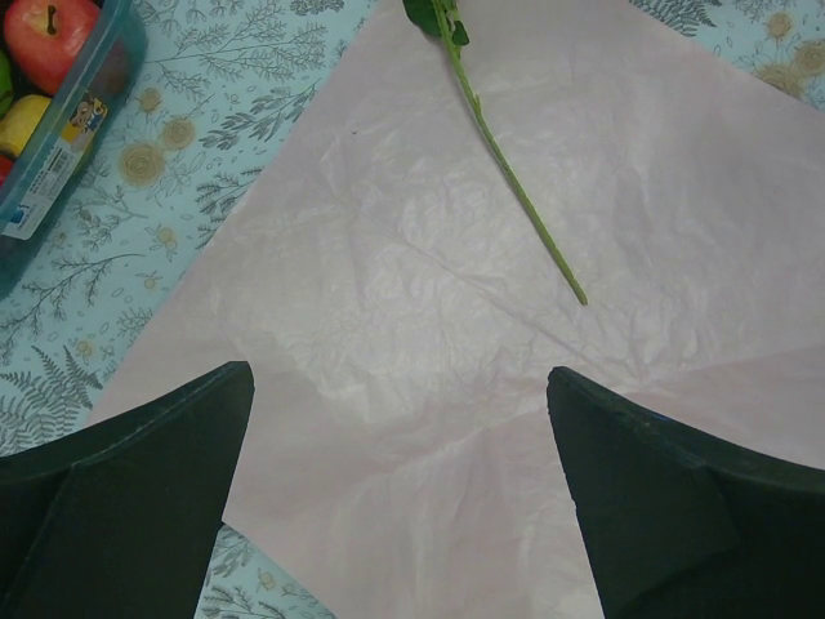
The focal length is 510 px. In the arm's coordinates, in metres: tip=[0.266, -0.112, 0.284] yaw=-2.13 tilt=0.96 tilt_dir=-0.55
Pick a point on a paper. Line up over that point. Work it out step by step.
Paper: pixel (400, 310)
Spot straight below the gripper: (403, 363)
Error right in the image ≈ -0.003 m
Error up in the image ≈ 0.043 m
Image right, in the arm's axes = (cos(yaw), sin(yaw)) = (cos(-2.13), sin(-2.13)) = (-0.531, -0.848)
Image up, in the arm's axes = (-sin(yaw), cos(yaw)) = (0.848, -0.531)
Move = error right × image right + error up × image up = -0.003 × (-0.531, -0.848) + 0.043 × (0.848, -0.531) = (0.038, -0.020) m
New position = tip + move = (0.266, -0.112) + (0.038, -0.020) = (0.304, -0.132) m
Distance to move = √(0.038² + (-0.020)²) = 0.043 m
Lined up already (within 0.02 m)? 0.043 ≥ 0.02, so no
